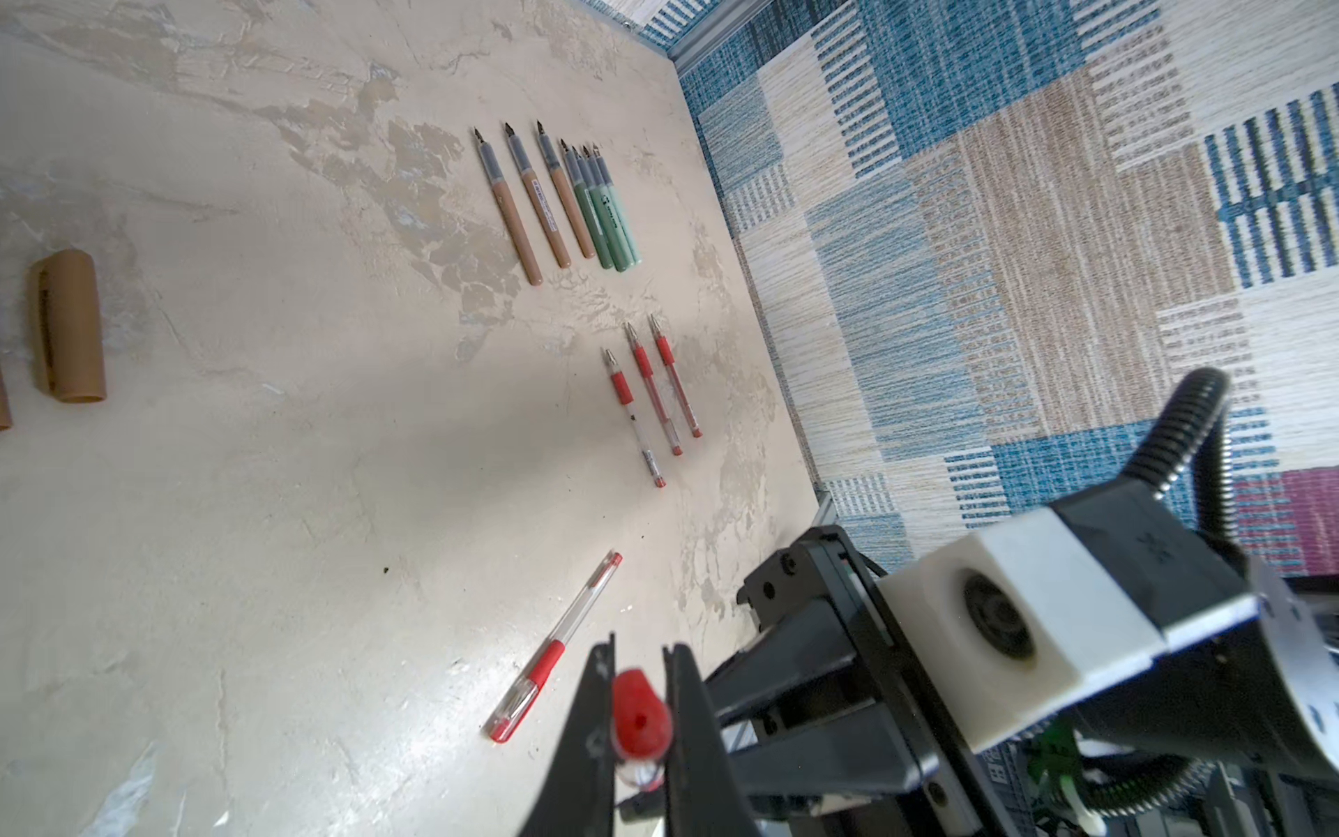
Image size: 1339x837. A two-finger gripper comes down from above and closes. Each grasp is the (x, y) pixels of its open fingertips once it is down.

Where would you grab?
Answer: [[514, 667], [542, 702]]

